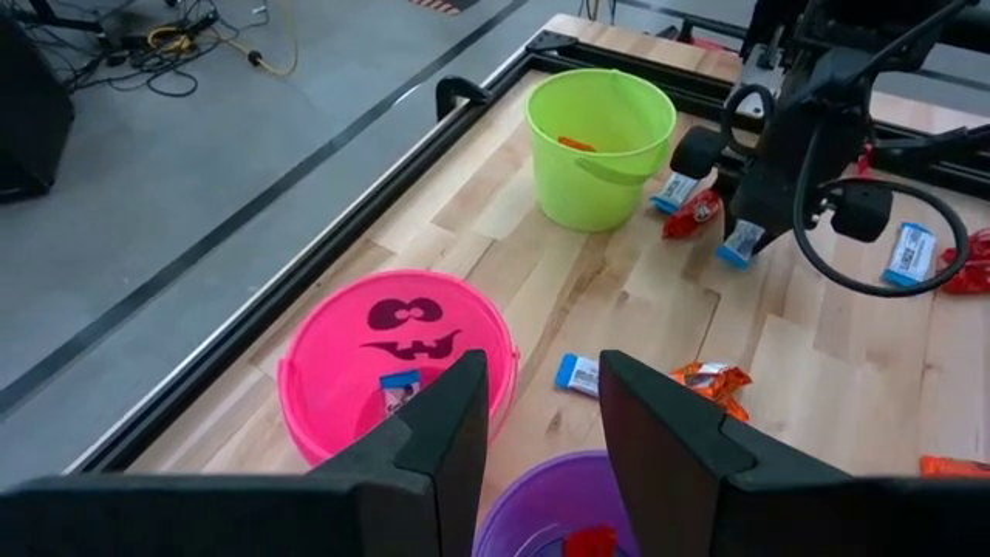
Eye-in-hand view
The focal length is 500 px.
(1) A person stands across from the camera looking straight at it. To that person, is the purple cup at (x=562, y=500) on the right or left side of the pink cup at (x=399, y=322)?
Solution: left
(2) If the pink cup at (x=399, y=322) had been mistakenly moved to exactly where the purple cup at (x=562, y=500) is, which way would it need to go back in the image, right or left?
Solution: left
